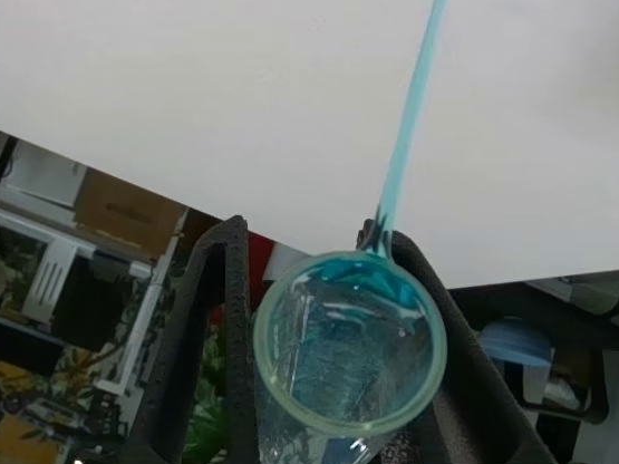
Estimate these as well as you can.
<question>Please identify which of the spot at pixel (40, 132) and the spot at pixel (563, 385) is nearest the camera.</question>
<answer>The spot at pixel (40, 132)</answer>
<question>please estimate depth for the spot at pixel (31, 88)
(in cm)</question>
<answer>35.4 cm</answer>
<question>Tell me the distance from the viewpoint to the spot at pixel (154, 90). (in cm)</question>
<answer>30.7 cm</answer>
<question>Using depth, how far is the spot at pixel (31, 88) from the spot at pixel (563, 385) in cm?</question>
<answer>242.1 cm</answer>
